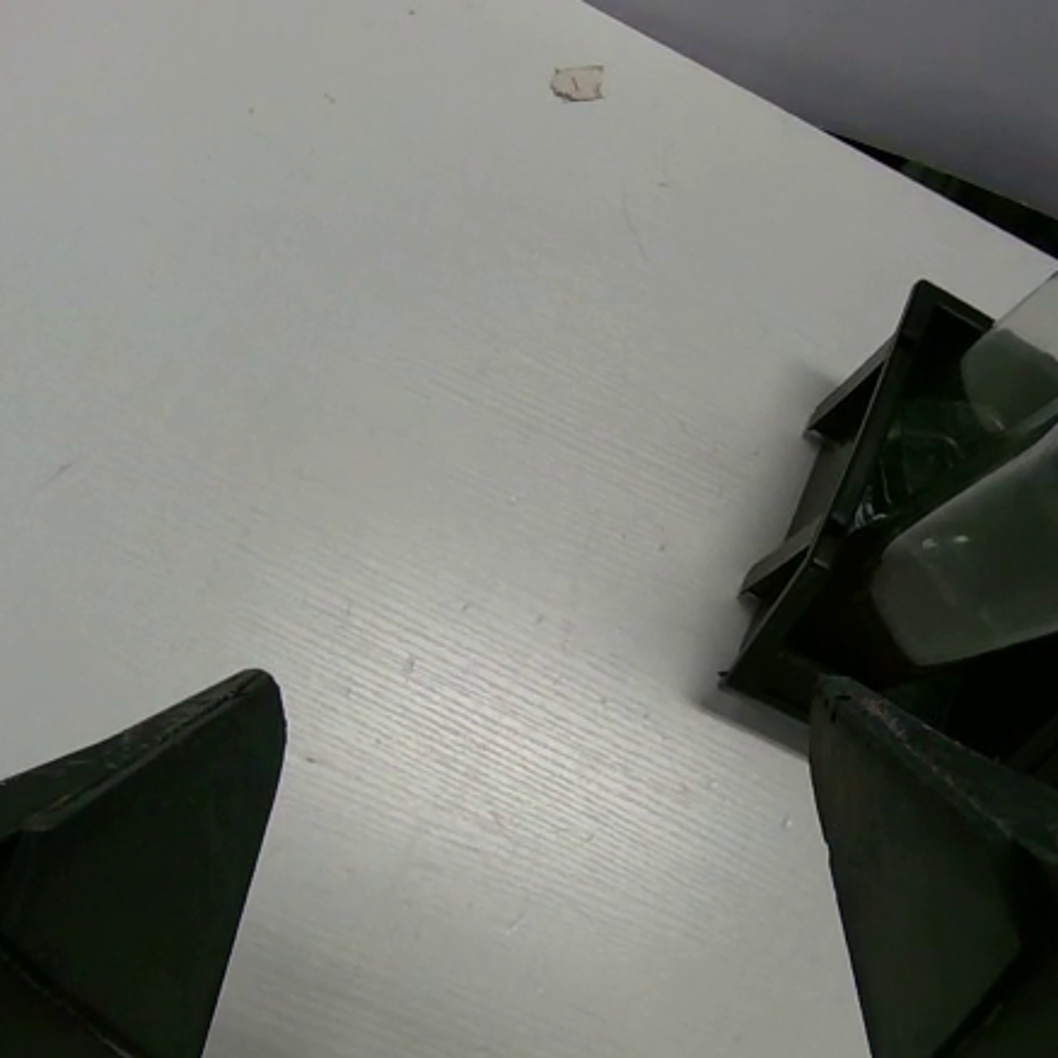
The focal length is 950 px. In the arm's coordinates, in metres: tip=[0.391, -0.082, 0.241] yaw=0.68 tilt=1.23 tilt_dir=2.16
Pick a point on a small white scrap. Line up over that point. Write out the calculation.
Small white scrap: pixel (580, 83)
Where the gripper would land: (403, 824)
Gap right in the image ≈ 0.062 m
Gap up in the image ≈ 0.365 m
Image right, in the arm's axes = (cos(yaw), sin(yaw)) = (cos(0.68), sin(0.68)) = (0.778, 0.629)
Image up, in the arm's axes = (-sin(yaw), cos(yaw)) = (-0.629, 0.778)
Move = gap right × image right + gap up × image up = 0.062 × (0.778, 0.629) + 0.365 × (-0.629, 0.778) = (-0.181, 0.323) m
New position = tip + move = (0.391, -0.082) + (-0.181, 0.323) = (0.210, 0.241) m
Distance to move = √((-0.181)² + 0.323²) = 0.370 m
Lined up to begin with (within 0.02 m)? 0.370 ≥ 0.02, so no
